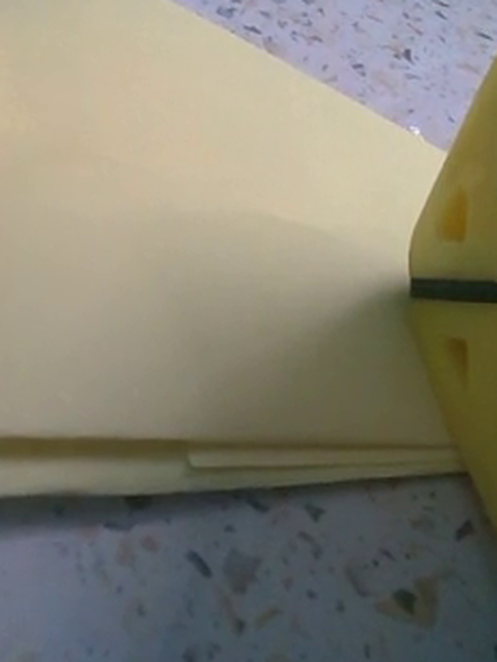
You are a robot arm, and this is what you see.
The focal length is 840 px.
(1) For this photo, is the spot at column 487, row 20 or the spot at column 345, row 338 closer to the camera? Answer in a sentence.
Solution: It looks like the spot at column 345, row 338 is nearer.
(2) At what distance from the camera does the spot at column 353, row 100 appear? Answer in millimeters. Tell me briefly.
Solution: Approximately 121 mm.
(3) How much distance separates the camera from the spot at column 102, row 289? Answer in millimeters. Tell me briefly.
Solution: Maybe 80 mm.
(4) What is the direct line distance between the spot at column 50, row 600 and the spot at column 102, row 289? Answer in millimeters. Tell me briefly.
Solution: Straight line: 31 mm.
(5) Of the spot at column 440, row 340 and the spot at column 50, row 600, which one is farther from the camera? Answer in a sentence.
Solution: The spot at column 440, row 340 is further away.
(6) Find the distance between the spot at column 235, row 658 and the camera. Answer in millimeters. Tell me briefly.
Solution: About 63 mm.
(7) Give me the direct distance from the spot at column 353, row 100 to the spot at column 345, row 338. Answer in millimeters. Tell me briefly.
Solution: roughly 48 mm
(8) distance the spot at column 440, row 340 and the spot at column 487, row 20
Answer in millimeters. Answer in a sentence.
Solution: They're about 93 mm apart.
